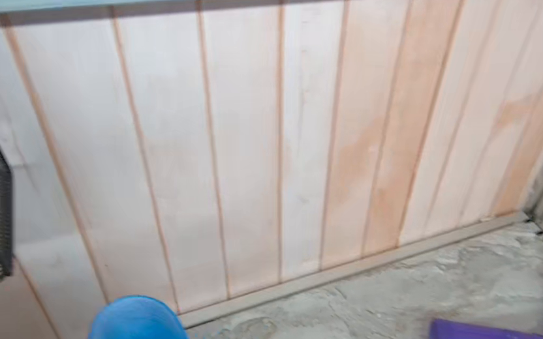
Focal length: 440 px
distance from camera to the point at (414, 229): 0.662 m
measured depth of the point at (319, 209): 0.565 m
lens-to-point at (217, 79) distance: 0.435 m
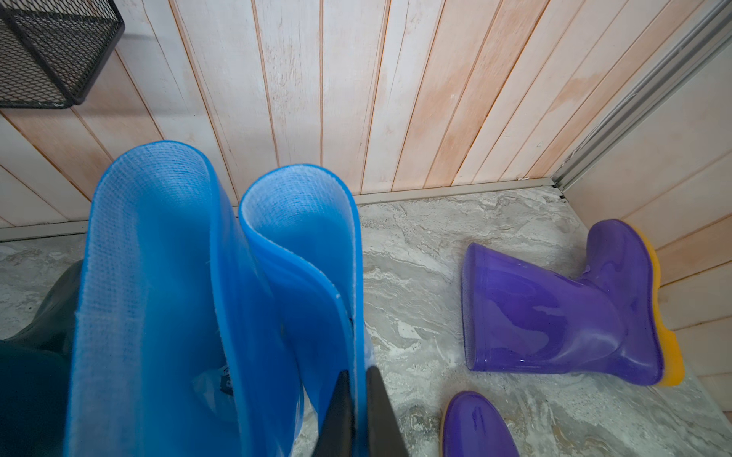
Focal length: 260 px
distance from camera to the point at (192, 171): 0.127 m
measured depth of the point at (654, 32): 0.368 m
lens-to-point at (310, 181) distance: 0.117 m
